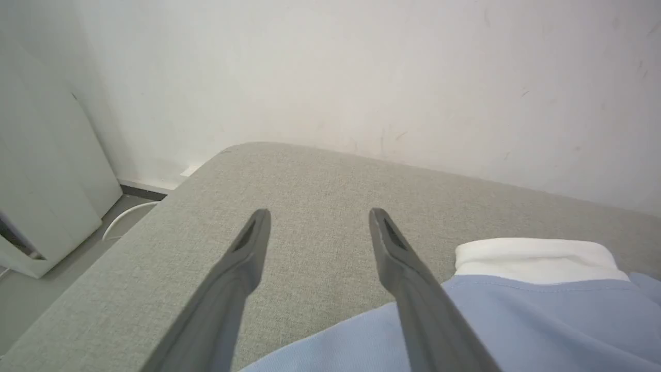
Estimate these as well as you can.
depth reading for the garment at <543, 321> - 195 mm.
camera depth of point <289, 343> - 186 mm.
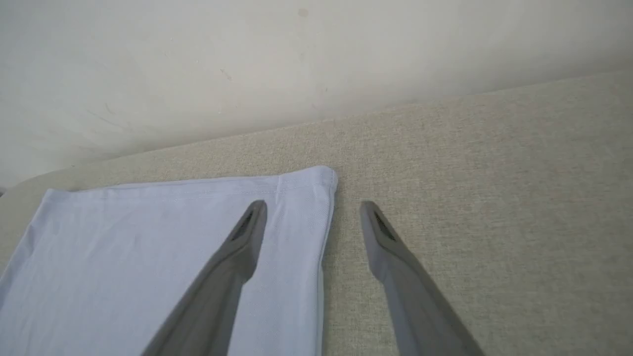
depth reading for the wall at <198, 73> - 304 mm.
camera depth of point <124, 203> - 309 mm.
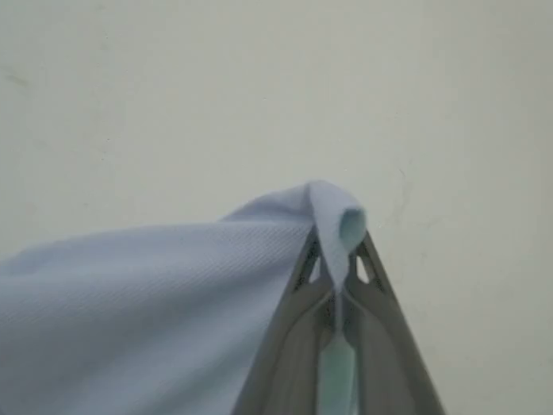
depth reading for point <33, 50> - 308 mm.
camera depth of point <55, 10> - 306 mm.
